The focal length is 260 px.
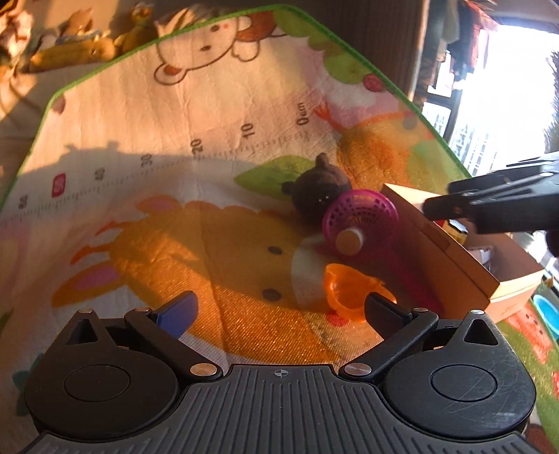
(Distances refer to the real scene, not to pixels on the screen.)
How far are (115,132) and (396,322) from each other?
547 mm

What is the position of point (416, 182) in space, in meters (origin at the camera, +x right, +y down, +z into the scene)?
(0.254, -0.088, 0.429)

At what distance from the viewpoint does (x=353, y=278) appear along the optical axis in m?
0.186

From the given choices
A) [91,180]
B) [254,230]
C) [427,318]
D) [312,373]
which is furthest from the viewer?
[91,180]

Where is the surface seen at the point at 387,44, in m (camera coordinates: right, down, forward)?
(0.372, -0.636, 0.670)

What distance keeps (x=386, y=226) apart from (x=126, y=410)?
0.263 meters

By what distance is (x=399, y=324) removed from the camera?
0.310 feet

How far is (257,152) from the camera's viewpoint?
17.54 inches

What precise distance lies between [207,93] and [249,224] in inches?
12.11

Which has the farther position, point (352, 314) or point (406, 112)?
point (406, 112)

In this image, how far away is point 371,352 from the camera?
6.8 centimetres

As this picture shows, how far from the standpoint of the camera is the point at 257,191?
0.357 meters

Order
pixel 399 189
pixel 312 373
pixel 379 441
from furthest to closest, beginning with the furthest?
pixel 399 189 → pixel 312 373 → pixel 379 441

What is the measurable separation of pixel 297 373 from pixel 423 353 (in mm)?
38

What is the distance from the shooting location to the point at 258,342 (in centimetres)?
15.4

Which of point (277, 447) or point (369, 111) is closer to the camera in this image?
point (277, 447)

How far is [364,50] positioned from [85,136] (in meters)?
0.974

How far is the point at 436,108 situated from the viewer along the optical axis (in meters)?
2.344

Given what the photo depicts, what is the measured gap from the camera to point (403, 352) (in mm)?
68

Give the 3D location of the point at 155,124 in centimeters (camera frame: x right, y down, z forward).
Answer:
(-23.6, -20.2, 43.0)

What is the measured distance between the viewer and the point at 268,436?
0.129 feet

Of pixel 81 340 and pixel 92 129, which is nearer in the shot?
pixel 81 340

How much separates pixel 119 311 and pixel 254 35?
50.0 centimetres
